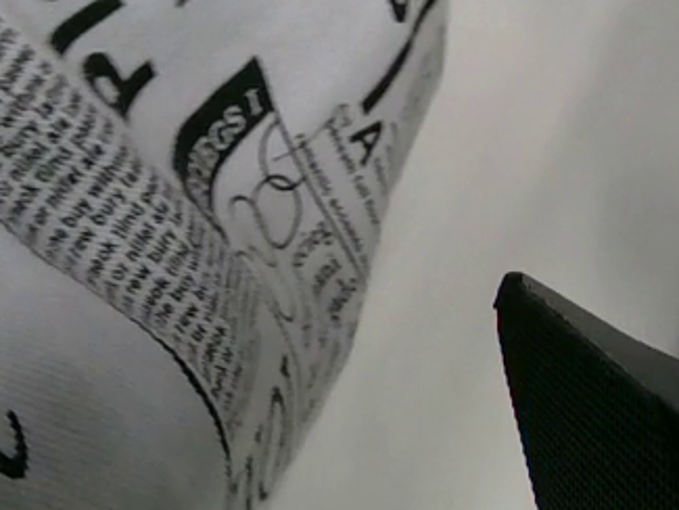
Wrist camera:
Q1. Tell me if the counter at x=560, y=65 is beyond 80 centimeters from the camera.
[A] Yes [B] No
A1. [B] No

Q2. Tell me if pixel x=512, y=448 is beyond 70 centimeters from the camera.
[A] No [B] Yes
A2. [A] No

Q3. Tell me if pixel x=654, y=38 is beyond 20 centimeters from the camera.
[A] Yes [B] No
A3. [A] Yes

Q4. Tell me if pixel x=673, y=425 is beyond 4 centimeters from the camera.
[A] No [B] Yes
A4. [B] Yes

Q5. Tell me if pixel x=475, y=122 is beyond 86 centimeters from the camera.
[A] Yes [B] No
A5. [B] No

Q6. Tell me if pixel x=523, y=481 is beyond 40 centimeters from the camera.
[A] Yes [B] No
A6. [B] No

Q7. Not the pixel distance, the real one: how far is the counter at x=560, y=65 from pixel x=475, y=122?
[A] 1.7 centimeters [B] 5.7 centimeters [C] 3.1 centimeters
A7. [B] 5.7 centimeters

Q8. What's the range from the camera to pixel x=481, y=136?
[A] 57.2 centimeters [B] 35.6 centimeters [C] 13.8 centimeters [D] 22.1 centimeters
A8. [B] 35.6 centimeters

